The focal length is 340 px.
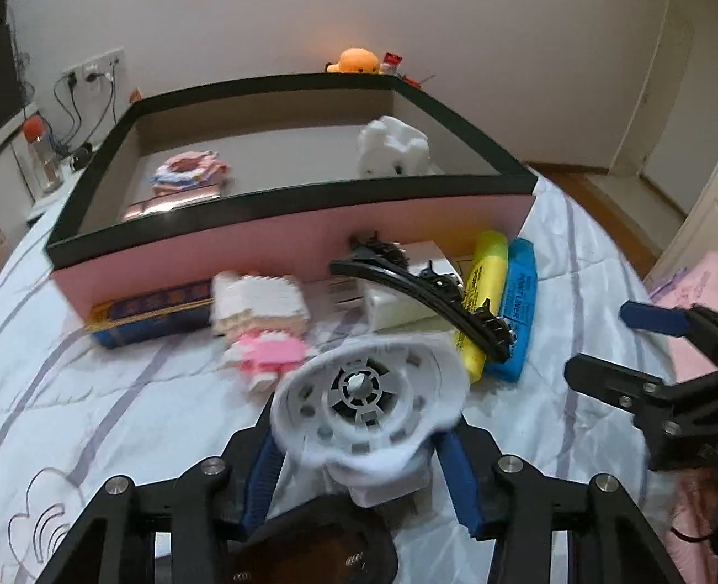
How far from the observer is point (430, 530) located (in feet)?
0.342

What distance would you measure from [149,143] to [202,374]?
27.0 cm

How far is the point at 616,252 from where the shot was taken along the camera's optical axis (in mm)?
246

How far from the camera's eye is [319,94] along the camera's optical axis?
31.5cm

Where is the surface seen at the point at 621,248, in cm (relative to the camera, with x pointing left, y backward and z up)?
(-162.7, -163.9, 29.8)

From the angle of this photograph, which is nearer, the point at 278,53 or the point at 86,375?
the point at 86,375

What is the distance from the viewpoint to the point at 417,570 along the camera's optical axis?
93 mm

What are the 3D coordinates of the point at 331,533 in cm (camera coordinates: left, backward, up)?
(0.9, -9.5, -8.2)

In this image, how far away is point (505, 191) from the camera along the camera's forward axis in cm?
18.4

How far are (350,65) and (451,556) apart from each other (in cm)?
126.3

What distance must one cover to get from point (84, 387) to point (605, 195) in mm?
3006

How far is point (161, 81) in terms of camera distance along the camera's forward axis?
34.89 inches

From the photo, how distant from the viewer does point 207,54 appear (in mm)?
898

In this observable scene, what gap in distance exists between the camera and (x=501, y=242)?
0.195 meters

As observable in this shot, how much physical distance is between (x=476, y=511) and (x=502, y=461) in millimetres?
16

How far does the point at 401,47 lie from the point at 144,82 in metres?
1.014

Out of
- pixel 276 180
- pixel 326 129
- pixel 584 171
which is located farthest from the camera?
pixel 584 171

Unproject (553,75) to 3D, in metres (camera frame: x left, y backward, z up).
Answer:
(-1.153, -1.480, 1.308)

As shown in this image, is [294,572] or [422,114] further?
[422,114]

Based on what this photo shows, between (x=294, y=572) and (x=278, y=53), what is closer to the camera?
(x=294, y=572)

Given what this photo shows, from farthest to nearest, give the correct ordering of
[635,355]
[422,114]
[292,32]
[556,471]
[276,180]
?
[292,32] > [422,114] > [276,180] > [635,355] > [556,471]

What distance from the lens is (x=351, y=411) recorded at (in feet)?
0.321

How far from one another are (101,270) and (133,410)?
6.8 centimetres
